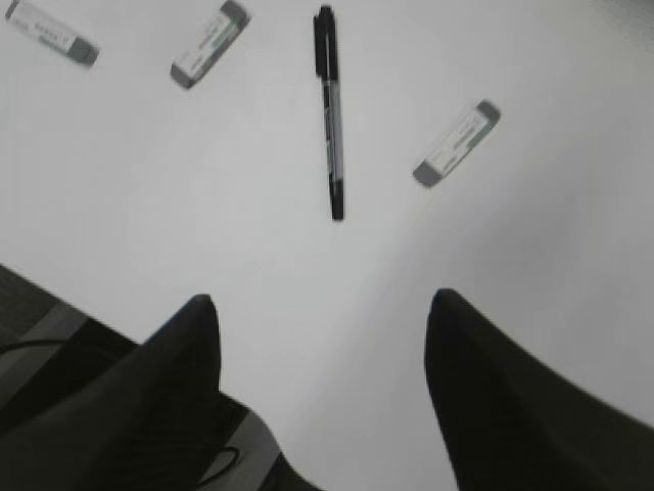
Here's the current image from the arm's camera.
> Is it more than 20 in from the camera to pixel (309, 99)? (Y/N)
N
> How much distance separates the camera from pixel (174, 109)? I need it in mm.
about 330 mm
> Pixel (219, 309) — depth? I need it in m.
about 0.339 m
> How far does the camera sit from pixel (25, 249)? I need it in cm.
about 34.5 cm
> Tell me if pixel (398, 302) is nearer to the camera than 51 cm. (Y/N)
Y
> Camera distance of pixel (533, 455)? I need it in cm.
about 6.6 cm
